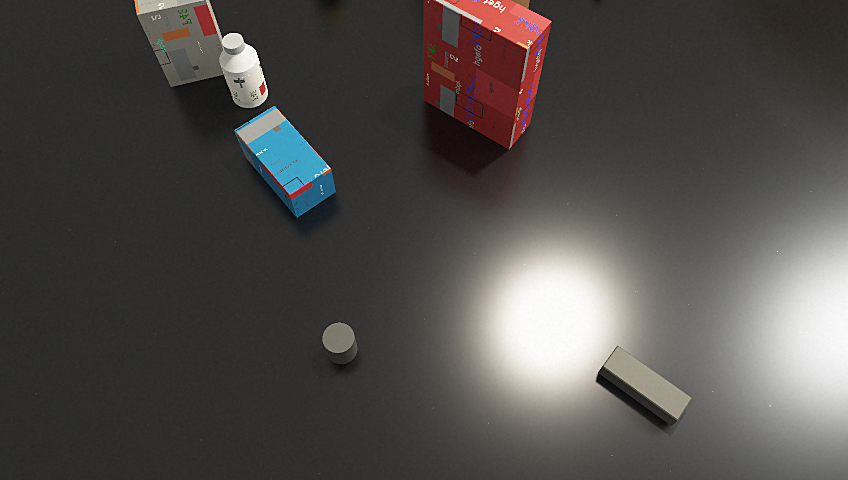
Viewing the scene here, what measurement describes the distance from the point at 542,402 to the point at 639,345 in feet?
0.500

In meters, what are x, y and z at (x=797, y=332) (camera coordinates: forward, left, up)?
(0.961, -0.493, -0.122)

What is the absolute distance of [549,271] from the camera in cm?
100.2

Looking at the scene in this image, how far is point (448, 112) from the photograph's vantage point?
3.679ft

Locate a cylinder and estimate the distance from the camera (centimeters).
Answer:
(340, 343), 90.7 centimeters

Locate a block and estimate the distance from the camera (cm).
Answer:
(645, 385), 90.0 cm

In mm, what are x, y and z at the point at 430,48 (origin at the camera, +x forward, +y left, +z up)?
(1025, -9, 270)

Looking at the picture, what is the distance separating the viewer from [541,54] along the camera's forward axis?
0.967m

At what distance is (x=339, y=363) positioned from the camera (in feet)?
3.081

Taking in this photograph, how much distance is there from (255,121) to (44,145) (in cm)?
33.9

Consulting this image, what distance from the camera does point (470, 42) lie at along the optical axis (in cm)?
96.1

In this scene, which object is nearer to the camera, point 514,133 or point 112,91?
point 514,133

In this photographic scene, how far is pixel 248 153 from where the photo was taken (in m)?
1.051

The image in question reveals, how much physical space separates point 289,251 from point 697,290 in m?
0.563

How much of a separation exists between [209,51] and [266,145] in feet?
0.682

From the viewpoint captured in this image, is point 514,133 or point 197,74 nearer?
point 514,133

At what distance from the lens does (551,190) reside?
106.3cm

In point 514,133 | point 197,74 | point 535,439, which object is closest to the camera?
point 535,439

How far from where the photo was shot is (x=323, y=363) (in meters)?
0.942
